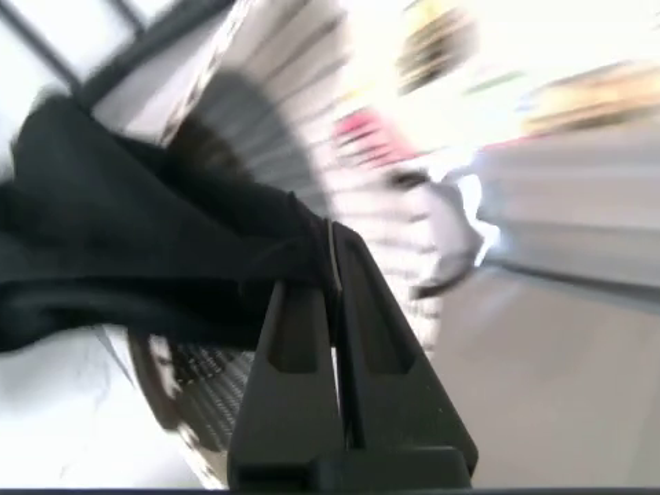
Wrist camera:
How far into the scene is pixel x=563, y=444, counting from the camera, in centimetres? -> 98.2 cm
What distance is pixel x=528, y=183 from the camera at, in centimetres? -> 117.1 cm
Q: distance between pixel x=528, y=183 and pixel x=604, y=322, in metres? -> 0.371 m
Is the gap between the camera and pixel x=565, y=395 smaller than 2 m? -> yep
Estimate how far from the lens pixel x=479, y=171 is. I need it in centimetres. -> 122.6 cm
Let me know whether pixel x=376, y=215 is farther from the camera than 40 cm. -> yep
